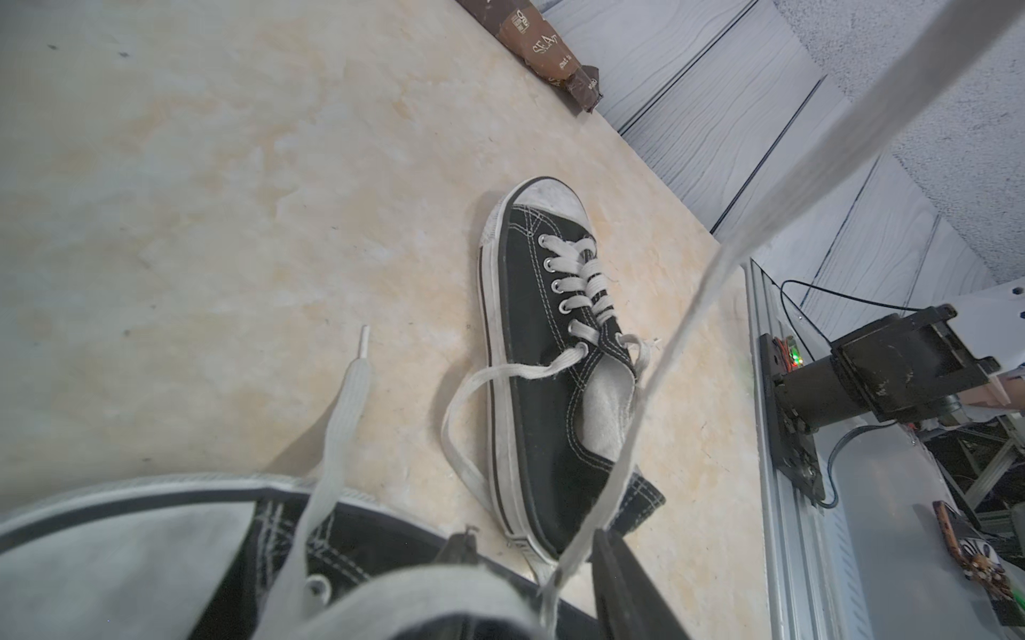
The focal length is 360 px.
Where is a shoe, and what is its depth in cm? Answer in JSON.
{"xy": [560, 372], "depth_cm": 20.0}
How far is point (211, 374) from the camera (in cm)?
13.6
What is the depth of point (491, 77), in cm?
38.3
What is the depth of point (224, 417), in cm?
13.2
